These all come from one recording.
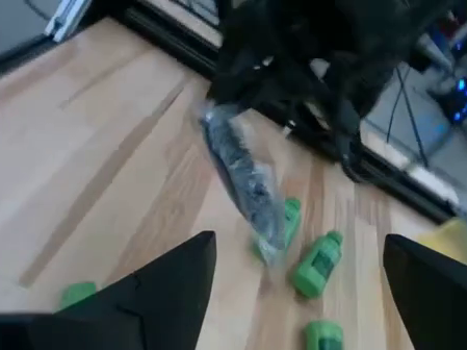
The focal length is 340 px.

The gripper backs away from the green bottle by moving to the left.
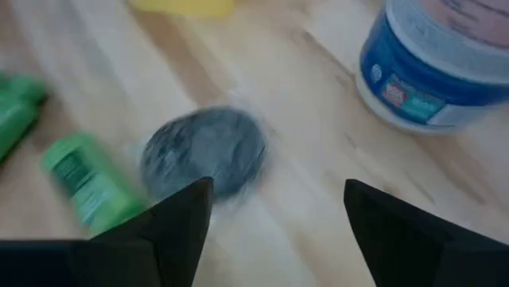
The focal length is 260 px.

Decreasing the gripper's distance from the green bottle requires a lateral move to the left.
